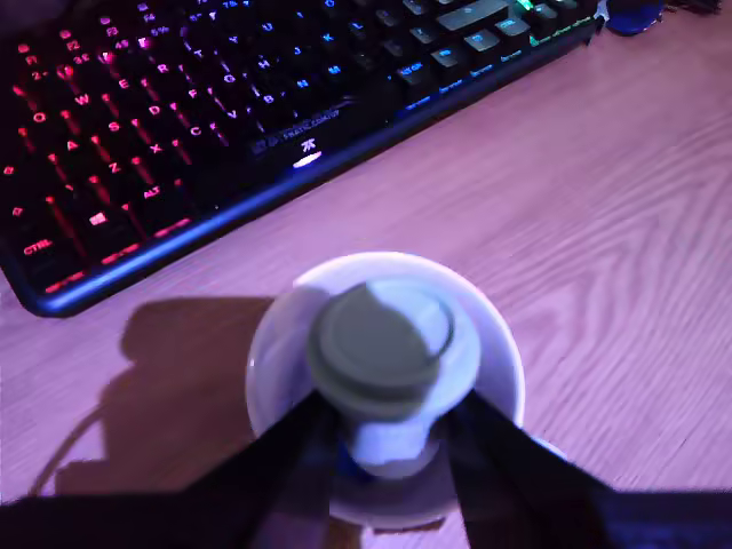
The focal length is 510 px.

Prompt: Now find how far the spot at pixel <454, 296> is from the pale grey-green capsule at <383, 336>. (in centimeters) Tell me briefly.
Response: 7 centimetres

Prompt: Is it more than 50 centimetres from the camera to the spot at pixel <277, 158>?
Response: no

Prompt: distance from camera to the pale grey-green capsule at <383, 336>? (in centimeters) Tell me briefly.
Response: About 10 centimetres from the camera.

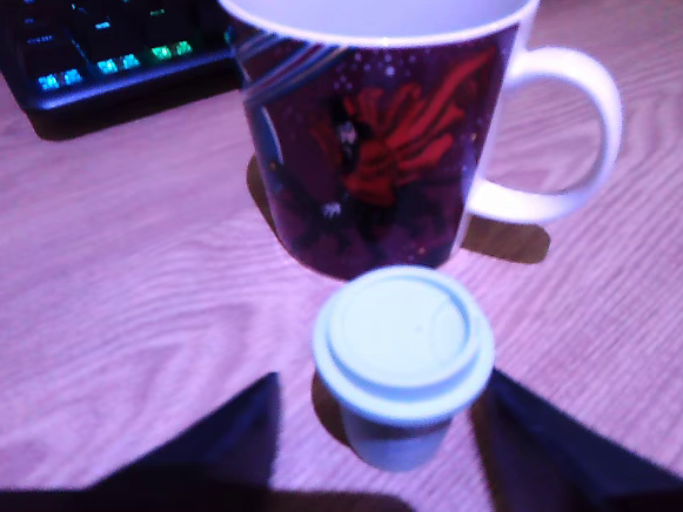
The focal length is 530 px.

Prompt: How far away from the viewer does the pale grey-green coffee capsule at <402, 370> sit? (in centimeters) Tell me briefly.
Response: 10 centimetres, roughly.

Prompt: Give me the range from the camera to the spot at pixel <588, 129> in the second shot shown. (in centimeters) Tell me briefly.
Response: Roughly 23 centimetres from the viewpoint.

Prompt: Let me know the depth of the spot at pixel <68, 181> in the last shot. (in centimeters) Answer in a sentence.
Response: It's about 21 centimetres away.

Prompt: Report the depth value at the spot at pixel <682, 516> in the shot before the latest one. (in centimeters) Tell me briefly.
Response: 5 centimetres, roughly.

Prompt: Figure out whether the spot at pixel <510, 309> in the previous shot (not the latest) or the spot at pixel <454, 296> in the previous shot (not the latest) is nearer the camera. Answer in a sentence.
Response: Pretty sure it's the spot at pixel <454, 296> in the previous shot (not the latest).

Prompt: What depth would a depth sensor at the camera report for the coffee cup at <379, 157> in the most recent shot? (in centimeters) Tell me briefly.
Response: 13 centimetres, roughly.

